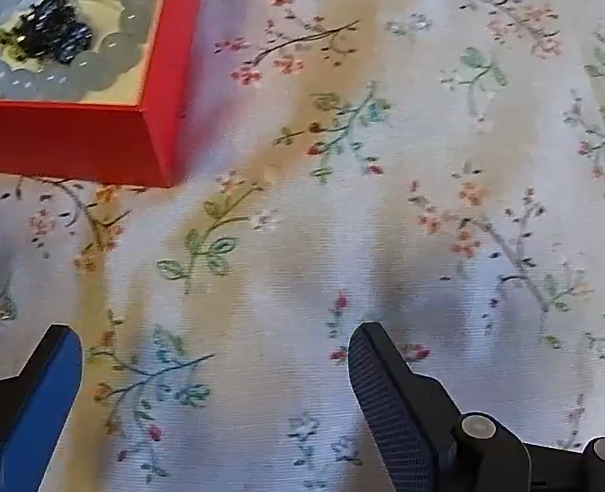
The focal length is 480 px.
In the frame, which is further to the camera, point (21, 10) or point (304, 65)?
point (304, 65)

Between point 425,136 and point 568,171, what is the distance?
0.223 ft

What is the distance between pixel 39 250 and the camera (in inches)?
6.14

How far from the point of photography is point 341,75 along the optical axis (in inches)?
7.03

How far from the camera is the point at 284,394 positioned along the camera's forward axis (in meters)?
0.152

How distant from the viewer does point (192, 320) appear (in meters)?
0.155

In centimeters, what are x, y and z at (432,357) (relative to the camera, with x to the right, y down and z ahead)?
(4.6, 3.8, 16.0)

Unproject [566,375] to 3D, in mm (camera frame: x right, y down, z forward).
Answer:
(101, 49, 159)

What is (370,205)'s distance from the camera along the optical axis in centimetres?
16.8

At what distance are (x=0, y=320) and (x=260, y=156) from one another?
0.367 ft

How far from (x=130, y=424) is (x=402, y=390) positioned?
0.094 m

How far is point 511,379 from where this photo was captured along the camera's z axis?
0.158 meters

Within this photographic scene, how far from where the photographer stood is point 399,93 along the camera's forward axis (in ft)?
0.581

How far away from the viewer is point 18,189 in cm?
15.8

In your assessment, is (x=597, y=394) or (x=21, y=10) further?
(x=597, y=394)

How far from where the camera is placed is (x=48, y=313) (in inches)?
5.96

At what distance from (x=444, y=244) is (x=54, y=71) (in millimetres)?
143

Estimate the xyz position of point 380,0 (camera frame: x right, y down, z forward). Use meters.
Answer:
(0.038, -0.105, 0.191)

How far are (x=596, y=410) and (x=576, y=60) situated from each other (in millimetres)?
157

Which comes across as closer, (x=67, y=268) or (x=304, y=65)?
(x=67, y=268)

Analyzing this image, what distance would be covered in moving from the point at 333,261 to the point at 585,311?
0.105 metres
